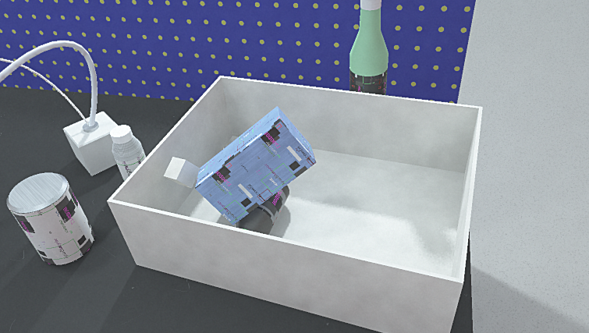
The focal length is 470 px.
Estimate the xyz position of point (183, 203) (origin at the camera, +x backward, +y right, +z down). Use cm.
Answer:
(-70.9, -16.8, 5.6)

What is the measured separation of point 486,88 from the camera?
216.4 centimetres

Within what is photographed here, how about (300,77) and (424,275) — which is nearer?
(424,275)

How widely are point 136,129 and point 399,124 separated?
484 millimetres

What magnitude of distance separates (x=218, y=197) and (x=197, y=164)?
0.159 m

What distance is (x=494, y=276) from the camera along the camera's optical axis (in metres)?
1.390

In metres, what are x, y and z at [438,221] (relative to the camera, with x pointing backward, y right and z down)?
(-0.645, 0.196, 0.076)

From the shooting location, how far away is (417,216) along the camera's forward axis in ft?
2.150

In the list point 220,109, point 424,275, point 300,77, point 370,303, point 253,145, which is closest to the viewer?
point 424,275

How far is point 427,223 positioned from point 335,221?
125 millimetres

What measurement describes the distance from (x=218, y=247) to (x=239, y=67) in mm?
776

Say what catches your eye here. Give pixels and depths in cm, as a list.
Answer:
- can (51, 217): 58.3 cm
- bottle (126, 150): 69.7 cm
- box (255, 166): 57.6 cm

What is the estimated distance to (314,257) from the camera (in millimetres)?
483

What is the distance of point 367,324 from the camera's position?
0.527 metres

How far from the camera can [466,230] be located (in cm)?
47.8

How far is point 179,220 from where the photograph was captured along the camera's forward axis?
52.5 cm

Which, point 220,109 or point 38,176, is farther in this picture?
point 220,109

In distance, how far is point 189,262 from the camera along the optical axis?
576mm
